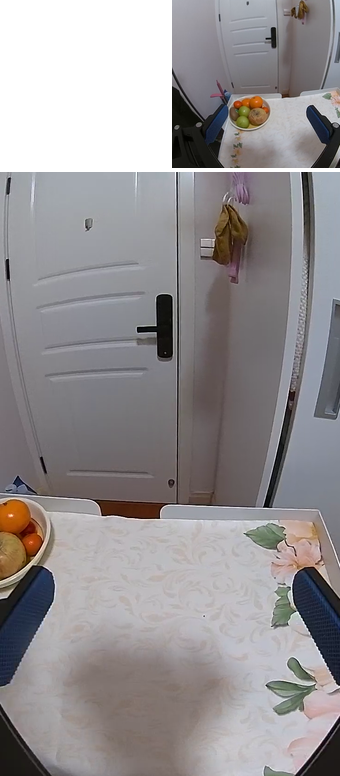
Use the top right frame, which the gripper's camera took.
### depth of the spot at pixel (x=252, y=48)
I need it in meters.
~1.156 m.

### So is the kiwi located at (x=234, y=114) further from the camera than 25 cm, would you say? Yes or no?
Yes.

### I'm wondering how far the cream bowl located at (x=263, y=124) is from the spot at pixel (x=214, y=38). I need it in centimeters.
~112.7 cm.

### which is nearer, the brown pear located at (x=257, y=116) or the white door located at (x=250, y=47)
The brown pear.

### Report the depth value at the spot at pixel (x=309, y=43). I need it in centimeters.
~59.1 cm.

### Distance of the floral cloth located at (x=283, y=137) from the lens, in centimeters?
~30.2 cm.

